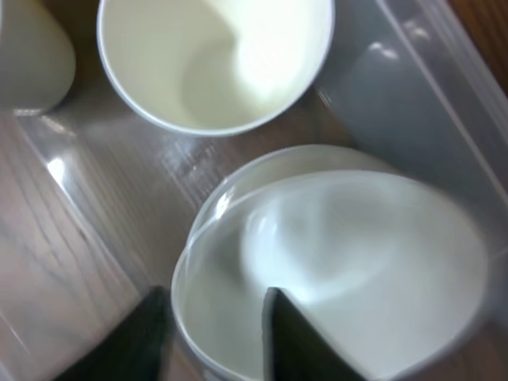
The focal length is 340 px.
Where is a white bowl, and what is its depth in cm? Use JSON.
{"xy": [213, 61], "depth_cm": 19.8}
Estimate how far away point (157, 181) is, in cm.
20.7
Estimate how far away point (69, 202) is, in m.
0.212
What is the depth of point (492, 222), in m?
0.200
